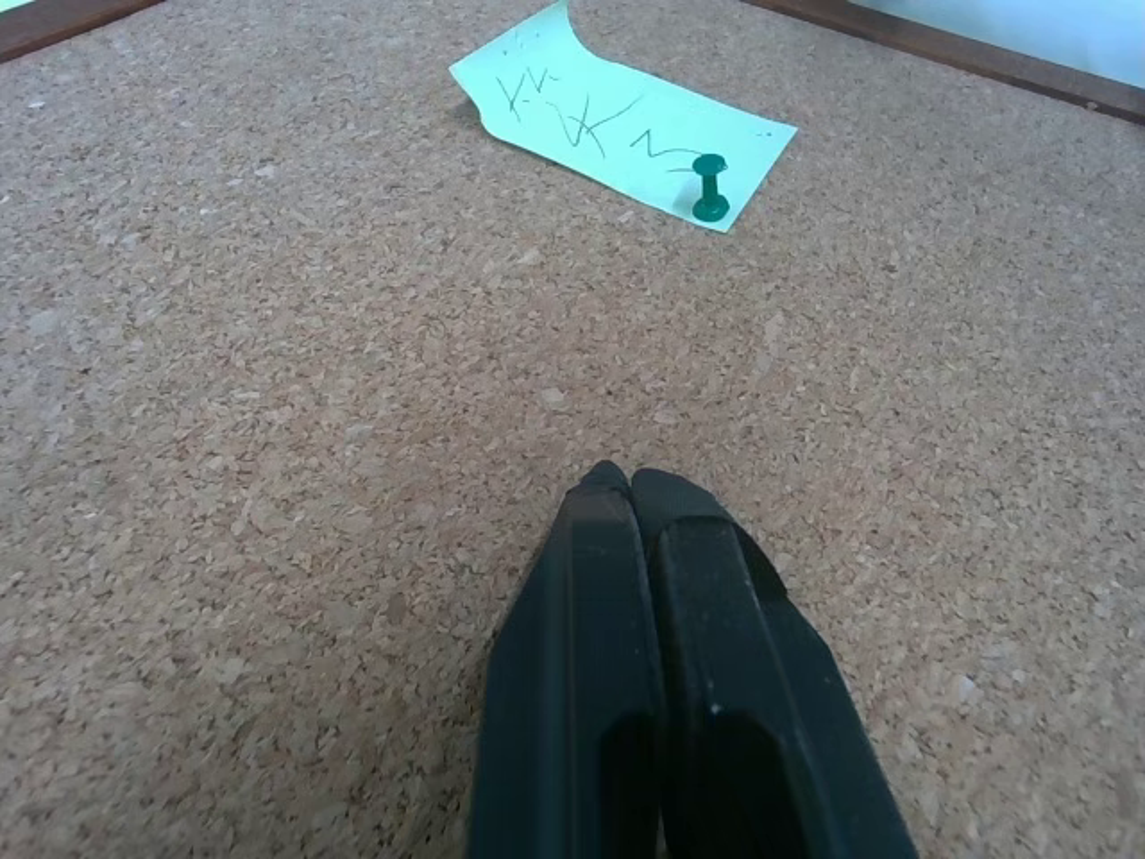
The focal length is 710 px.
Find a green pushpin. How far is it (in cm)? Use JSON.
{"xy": [709, 185], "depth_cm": 14.9}
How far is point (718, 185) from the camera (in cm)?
16.0
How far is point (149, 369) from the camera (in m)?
0.114
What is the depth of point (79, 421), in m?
0.107
